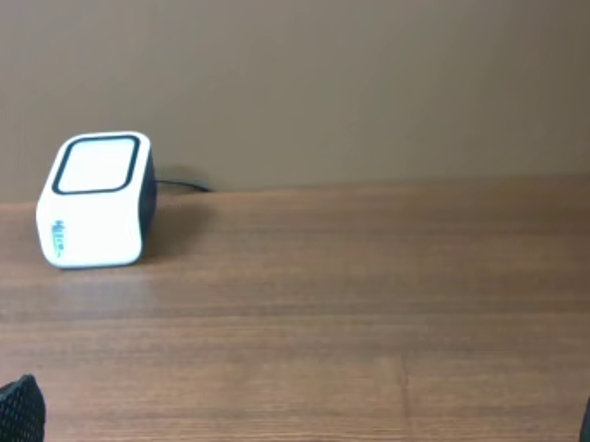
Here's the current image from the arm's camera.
(1) For this image, is the camera closer to pixel (x=477, y=374) or not, when compared with pixel (x=448, y=66)? Reply YES or NO.
Solution: YES
(2) Which is at a greater distance from the camera, pixel (x=411, y=358) or pixel (x=88, y=236)?
Solution: pixel (x=88, y=236)
(3) How far away from the viewer does pixel (x=398, y=138) sit (centimeters)?
Solution: 62.0 cm
(4) Need depth of pixel (x=389, y=384) from the camera. Measure in centimeters.
Solution: 35.9 cm
